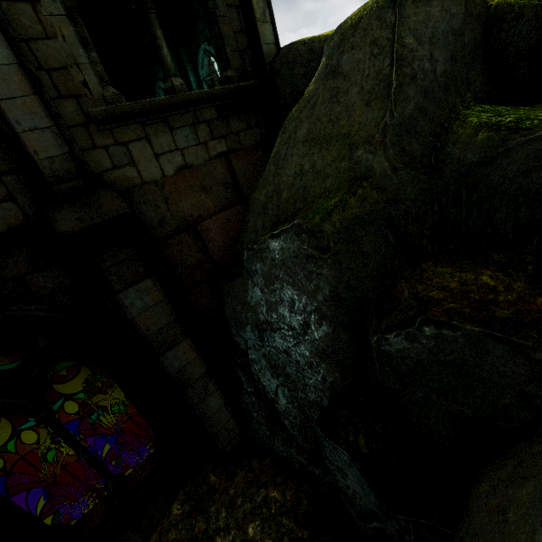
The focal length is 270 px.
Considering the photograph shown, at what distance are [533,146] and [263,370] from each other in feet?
13.0

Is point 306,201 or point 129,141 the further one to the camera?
point 129,141

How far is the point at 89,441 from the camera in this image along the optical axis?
6730 mm

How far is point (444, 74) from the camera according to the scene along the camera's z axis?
2.41 meters

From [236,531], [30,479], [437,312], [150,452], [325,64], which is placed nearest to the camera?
[437,312]

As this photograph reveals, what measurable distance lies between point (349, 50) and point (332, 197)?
54.7 inches

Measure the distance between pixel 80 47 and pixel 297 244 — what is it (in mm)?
3512

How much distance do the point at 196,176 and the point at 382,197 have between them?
122 inches

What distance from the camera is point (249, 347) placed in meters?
4.41

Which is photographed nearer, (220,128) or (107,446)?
(220,128)

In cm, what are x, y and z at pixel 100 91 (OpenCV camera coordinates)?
(-216, -228, 343)

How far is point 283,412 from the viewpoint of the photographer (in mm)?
4273

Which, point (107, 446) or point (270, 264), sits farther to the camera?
point (107, 446)

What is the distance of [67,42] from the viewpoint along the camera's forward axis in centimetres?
314

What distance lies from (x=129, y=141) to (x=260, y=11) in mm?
3213

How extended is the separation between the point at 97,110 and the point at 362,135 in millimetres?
3131

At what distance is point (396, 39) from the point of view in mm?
2295

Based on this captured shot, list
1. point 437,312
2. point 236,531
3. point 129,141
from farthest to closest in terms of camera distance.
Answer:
point 236,531 → point 129,141 → point 437,312

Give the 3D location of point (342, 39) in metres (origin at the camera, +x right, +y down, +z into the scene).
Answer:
(0.70, -2.27, 2.65)

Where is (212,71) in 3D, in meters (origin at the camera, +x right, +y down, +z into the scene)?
(-3.42, -11.59, 15.75)

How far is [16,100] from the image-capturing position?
112 inches

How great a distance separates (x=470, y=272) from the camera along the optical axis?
2.27m

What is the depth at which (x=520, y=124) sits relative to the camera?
6.81 ft
